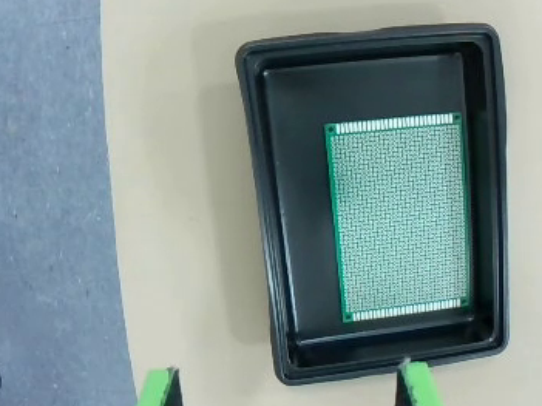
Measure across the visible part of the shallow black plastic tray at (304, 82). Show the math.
True size ~ 13.3 cm
Edges: (259, 214), (503, 184)
Size in pixels = sqrt((503 - 259)**2 + (214 - 184)**2) = 246 px
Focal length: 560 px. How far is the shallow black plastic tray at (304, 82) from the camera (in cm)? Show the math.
Distance from the camera = focal length * true size / size in pixels = 560 * 13.3 / 246 = 30.3 cm
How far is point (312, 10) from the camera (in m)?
0.29
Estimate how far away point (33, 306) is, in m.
1.25
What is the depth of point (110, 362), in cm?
129.1
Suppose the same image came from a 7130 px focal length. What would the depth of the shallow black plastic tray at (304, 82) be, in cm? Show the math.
Distance from the camera = focal length * true size / size in pixels = 7130 * 13.3 / 246 = 385.5 cm
